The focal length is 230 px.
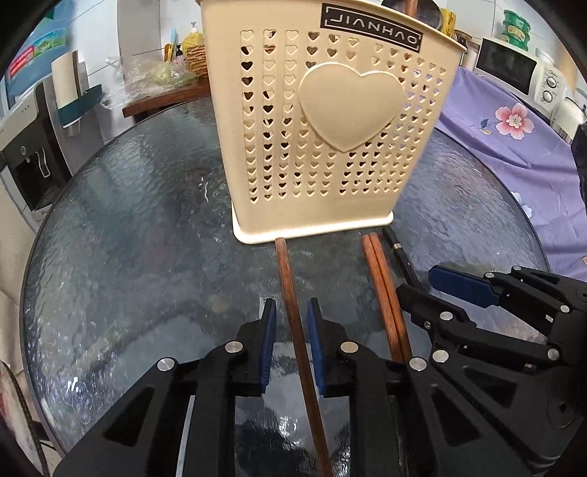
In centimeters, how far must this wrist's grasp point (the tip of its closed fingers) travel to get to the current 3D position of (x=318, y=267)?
3.5

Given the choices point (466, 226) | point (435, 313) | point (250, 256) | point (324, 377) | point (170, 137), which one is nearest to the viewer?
point (324, 377)

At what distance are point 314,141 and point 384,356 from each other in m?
0.128

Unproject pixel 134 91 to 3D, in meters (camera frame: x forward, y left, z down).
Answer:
(0.463, 0.524, -0.511)

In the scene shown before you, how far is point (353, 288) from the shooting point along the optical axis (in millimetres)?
144

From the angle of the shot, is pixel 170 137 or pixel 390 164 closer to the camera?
pixel 390 164

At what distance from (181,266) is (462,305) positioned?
0.708 ft

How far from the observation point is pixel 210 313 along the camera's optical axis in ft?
0.418

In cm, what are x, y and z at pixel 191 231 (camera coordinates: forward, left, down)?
(16.6, 8.1, -1.2)

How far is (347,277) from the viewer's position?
0.149 meters

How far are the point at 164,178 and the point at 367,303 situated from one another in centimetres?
23.2

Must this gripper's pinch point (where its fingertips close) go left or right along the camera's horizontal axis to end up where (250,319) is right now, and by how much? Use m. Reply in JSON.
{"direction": "left", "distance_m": 0.026}

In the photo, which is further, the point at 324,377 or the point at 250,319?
the point at 250,319

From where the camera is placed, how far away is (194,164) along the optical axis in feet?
0.744

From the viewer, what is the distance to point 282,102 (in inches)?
3.35

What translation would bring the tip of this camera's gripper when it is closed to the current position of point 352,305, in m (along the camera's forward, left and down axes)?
(0.006, -0.038, 0.002)

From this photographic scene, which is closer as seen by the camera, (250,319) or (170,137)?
(250,319)

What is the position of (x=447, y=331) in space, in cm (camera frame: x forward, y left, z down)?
(7.6, -6.7, 3.7)

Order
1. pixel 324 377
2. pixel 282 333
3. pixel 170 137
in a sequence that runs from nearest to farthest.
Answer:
pixel 324 377 → pixel 282 333 → pixel 170 137

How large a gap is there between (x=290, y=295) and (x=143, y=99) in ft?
2.580

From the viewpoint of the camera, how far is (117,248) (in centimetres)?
15.1

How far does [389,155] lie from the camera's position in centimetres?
12.5

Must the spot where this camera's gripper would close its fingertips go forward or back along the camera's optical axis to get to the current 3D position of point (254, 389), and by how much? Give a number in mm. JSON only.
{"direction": "back", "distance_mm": 67}

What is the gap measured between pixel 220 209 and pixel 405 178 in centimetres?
14.8

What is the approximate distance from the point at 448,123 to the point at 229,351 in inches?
32.32

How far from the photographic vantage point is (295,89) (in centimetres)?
8.1

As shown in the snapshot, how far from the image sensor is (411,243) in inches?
6.76
